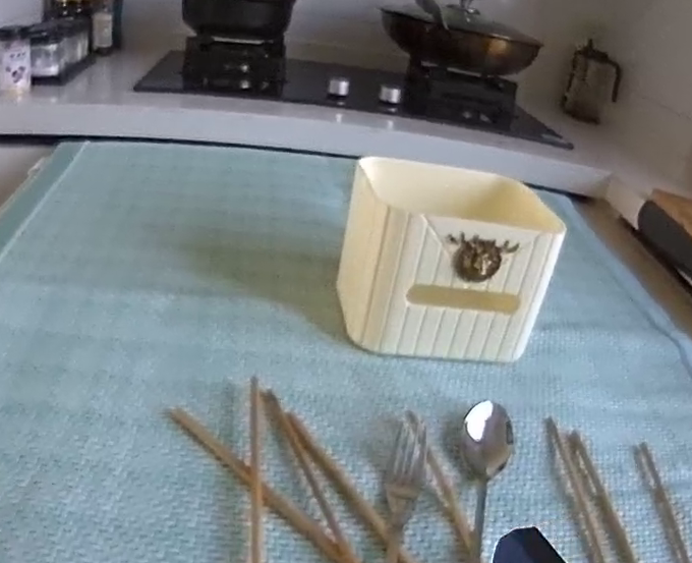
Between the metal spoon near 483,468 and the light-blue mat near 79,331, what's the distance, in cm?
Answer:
around 32 cm
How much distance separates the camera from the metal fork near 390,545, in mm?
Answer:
around 327 mm
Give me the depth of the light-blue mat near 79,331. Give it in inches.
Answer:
around 18 in
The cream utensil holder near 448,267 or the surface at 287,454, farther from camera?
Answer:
the cream utensil holder near 448,267
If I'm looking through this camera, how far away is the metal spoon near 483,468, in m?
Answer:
around 0.39 m
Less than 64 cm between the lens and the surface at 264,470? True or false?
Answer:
true
